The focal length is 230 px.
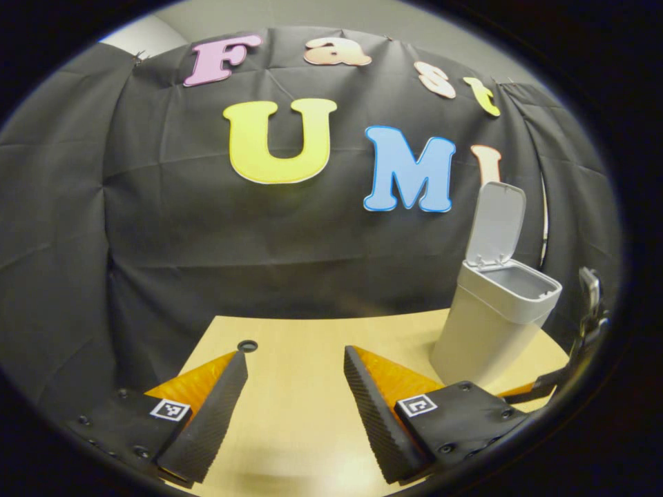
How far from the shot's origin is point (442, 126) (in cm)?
66.8

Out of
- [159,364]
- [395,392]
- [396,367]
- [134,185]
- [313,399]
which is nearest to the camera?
[395,392]

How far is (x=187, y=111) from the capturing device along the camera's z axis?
0.474 m

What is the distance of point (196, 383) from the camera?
0.250 feet

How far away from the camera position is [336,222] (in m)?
0.685

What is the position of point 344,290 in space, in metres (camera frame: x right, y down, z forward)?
(0.047, 0.162, 0.745)

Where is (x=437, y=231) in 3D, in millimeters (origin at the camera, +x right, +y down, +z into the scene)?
(404, -73, 767)

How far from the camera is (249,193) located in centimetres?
61.0

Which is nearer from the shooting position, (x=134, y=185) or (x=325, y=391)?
(x=325, y=391)

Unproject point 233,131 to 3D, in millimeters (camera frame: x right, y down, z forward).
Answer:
(-281, -415, 538)

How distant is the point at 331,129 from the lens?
0.608 m

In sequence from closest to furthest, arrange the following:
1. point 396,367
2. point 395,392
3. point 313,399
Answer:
point 395,392 < point 396,367 < point 313,399

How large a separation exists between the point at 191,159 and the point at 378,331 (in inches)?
32.79

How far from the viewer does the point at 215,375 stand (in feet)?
0.292

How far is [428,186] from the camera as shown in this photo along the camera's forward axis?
2.327ft

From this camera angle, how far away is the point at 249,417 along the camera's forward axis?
279 millimetres

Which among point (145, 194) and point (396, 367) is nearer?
point (396, 367)

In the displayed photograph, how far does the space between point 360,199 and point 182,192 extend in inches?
22.14

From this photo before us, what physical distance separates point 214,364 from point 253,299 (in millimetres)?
635

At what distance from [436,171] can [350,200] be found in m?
0.363

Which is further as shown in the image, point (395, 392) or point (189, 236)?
point (189, 236)

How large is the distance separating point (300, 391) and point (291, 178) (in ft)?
2.090

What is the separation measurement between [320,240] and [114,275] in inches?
31.59
